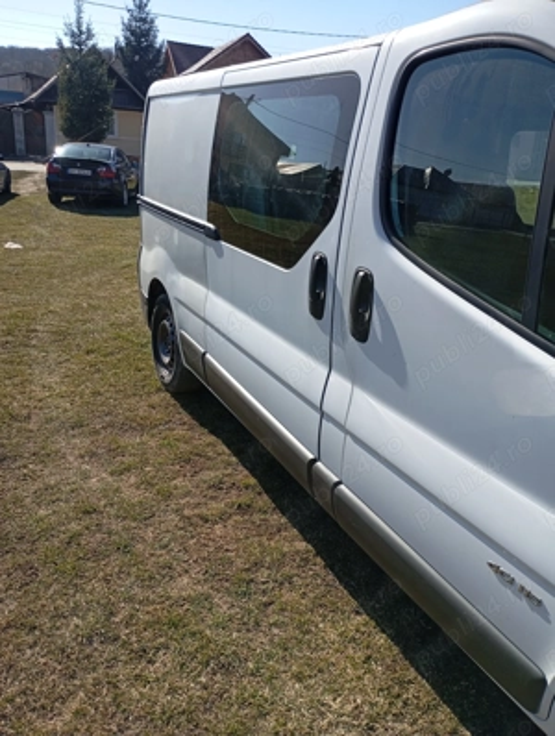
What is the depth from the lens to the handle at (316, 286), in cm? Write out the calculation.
Opposite edges: (319, 253), (315, 319)
True size across the view ≈ 19.8 cm
Size in the image = √((319 − 315)² + (319 − 253)²) = 66 px
Focal length ≈ 600 px
Depth = focal length × true size / size in the image = 600 × 19.8 / 66 = 180.0 cm
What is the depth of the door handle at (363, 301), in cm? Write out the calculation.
Opposite edges: (364, 268), (358, 341)
True size across the view ≈ 19.6 cm
Size in the image = √((364 − 358)² + (341 − 268)²) = 73 px
Depth = focal length × true size / size in the image = 600 × 19.6 / 73 = 161.1 cm
